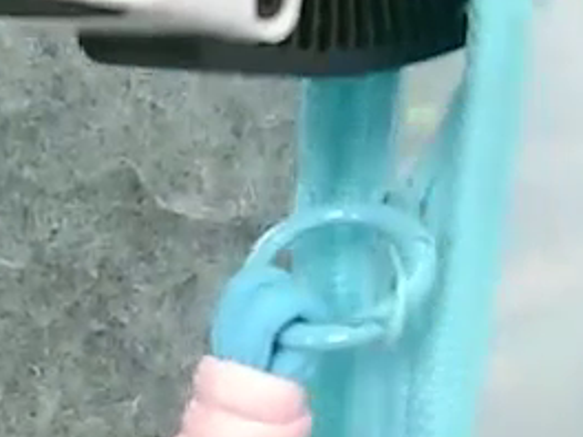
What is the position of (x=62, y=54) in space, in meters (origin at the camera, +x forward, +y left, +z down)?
(0.278, 0.063, -0.045)

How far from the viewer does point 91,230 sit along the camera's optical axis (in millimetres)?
272

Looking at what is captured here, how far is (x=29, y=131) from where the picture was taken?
27.3 cm

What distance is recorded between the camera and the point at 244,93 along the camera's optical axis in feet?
0.944

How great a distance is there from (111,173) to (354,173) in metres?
0.145

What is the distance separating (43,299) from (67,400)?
2.8 centimetres

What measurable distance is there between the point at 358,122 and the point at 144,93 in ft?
0.488

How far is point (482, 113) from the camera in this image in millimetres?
135

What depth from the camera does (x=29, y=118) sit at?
27.3 cm

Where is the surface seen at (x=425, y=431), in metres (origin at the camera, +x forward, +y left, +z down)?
(0.126, -0.017, 0.027)

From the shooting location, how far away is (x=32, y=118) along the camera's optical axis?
10.76 inches

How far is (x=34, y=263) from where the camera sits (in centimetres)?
26.7

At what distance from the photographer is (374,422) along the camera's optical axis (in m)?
0.133

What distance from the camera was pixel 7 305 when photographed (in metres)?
0.263

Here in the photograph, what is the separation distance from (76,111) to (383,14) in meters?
0.161

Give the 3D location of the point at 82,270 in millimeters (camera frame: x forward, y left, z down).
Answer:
(269, 57, 14)

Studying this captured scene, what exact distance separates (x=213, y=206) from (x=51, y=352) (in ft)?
0.196
